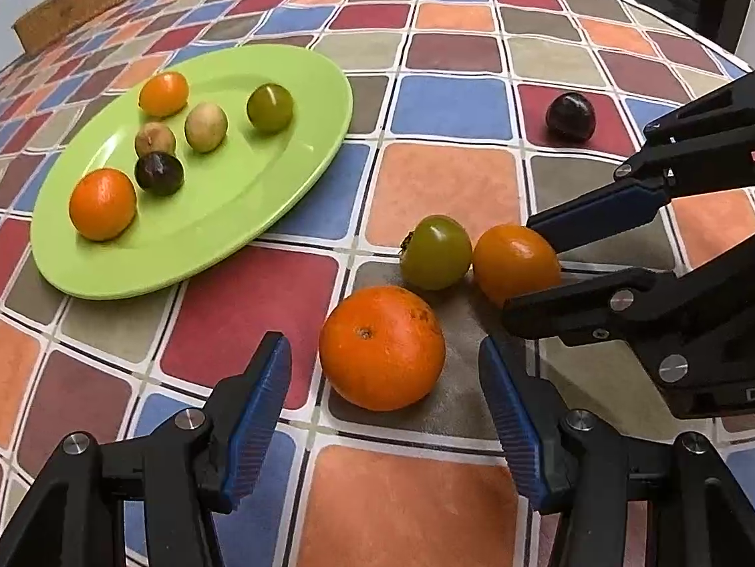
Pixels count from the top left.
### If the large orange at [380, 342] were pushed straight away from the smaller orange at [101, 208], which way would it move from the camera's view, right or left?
right

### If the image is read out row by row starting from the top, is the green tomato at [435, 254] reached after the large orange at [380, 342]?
no

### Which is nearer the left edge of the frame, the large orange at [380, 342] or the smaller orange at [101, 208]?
the smaller orange

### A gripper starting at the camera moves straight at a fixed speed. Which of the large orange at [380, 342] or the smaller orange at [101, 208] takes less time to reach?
the large orange

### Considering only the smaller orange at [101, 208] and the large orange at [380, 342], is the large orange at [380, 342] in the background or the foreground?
the foreground

